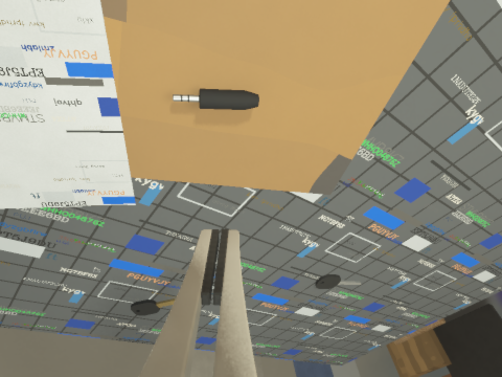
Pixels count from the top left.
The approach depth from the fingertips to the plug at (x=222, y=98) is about 0.075 m.
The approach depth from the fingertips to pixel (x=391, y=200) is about 0.135 m.
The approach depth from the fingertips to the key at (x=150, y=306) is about 0.133 m.
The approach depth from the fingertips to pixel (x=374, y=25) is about 0.087 m.
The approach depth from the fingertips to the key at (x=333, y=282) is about 0.163 m.
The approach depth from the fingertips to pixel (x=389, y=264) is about 0.170 m.
